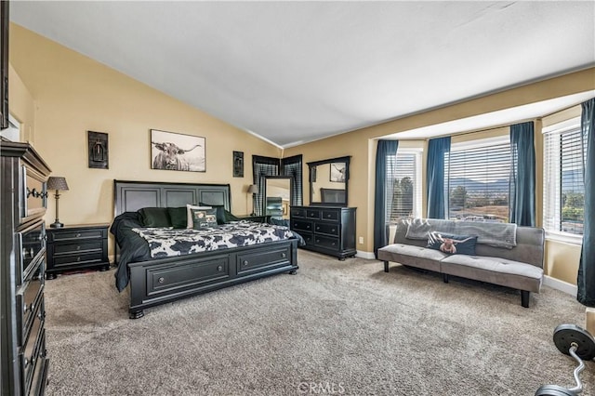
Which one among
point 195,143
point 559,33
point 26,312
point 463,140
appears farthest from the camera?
point 195,143

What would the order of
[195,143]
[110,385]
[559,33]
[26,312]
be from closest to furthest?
[26,312] < [110,385] < [559,33] < [195,143]

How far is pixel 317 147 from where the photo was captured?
5.99 metres

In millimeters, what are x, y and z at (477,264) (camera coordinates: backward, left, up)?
(-3174, -2205, -815)

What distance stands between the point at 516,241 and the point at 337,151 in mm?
3304

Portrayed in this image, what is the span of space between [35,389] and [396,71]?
3.85 m

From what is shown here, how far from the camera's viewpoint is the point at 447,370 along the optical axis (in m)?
1.81

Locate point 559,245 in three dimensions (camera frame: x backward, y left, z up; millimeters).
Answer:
(-3371, -3407, -623)

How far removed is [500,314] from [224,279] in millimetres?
3072

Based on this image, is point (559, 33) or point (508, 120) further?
point (508, 120)

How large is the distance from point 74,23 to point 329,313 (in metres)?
5.06

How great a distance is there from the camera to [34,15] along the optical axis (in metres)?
3.59

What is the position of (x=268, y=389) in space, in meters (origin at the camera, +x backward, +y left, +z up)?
(-1.64, 0.19, -1.21)

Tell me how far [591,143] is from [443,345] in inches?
111

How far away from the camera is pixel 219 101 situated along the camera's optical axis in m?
4.88

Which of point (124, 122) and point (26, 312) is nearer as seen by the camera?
point (26, 312)

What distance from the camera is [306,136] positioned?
19.1 feet

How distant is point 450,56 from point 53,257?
5.72 meters

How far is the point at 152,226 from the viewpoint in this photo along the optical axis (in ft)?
13.7

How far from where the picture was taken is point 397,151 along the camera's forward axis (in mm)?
4949

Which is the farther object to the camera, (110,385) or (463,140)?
(463,140)

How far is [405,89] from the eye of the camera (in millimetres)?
3389

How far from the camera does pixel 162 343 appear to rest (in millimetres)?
2143
